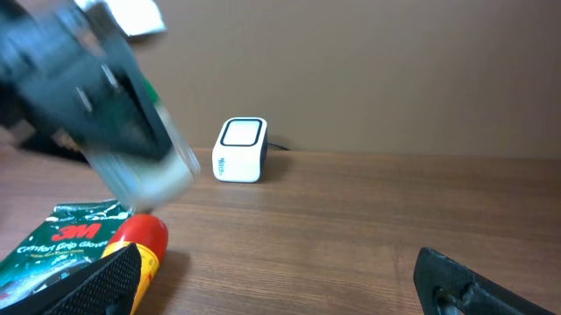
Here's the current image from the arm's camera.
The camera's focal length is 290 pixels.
[INFO] fingertips to the bottle located at (143, 231): 273 mm
[INFO] L/R offset from the jaws to the white barcode scanner located at (240, 147): left 70 mm
[INFO] the white barcode scanner located at (240, 147) depth along approach from the fingertips: 403 mm
